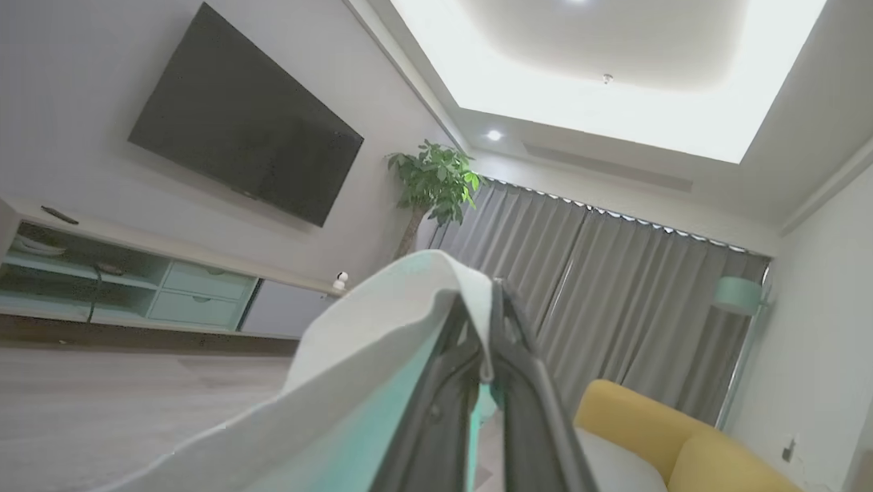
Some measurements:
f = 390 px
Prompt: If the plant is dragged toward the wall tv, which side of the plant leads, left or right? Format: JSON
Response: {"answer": "left"}

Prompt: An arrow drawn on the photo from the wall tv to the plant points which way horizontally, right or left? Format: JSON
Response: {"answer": "right"}

